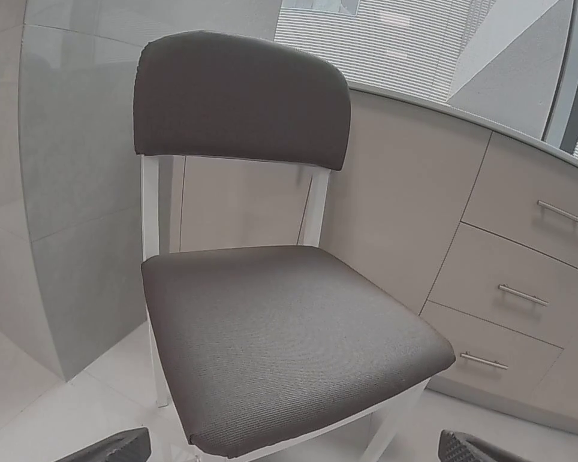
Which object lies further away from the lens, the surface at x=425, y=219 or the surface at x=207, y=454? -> the surface at x=425, y=219
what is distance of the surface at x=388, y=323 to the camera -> 410 mm
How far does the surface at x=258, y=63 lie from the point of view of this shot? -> 478 mm
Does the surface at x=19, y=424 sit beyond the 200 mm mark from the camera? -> yes
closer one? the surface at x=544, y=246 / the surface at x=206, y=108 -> the surface at x=206, y=108
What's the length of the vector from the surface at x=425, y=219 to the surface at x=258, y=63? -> 507 mm
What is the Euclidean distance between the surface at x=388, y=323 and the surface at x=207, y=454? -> 291 mm
